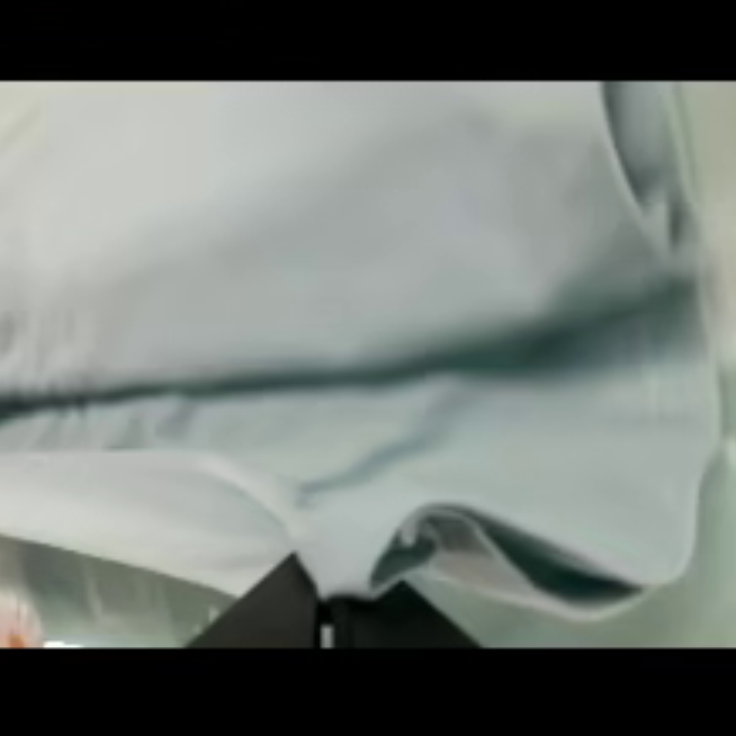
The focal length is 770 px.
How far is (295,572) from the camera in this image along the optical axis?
164 millimetres

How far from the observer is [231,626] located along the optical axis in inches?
5.28

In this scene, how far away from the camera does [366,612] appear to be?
14.5cm

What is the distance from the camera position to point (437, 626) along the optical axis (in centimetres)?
13.8

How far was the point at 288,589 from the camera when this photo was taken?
0.504 feet

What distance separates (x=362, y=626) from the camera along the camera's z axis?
5.65 inches

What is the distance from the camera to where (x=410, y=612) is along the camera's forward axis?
143 mm
